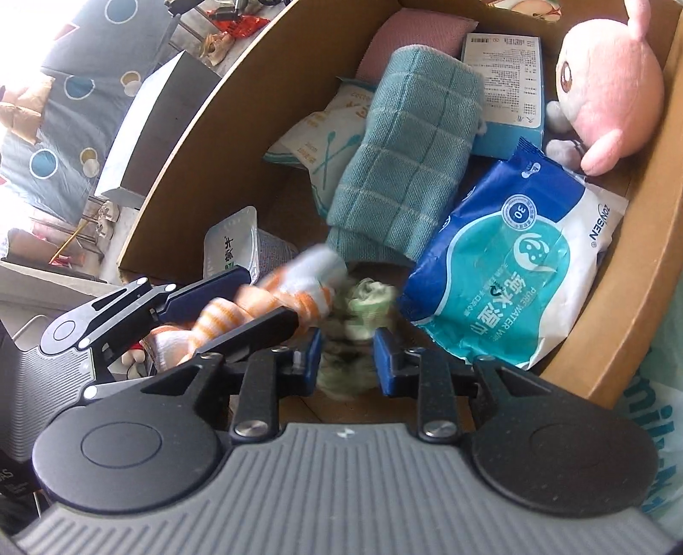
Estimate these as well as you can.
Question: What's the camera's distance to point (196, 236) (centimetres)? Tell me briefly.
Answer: Roughly 25.8cm.

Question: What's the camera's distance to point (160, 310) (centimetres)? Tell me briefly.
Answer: Roughly 16.2cm.

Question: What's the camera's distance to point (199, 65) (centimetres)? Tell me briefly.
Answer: Roughly 94.5cm.

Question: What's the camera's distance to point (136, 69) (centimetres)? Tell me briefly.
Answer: Roughly 144.7cm.

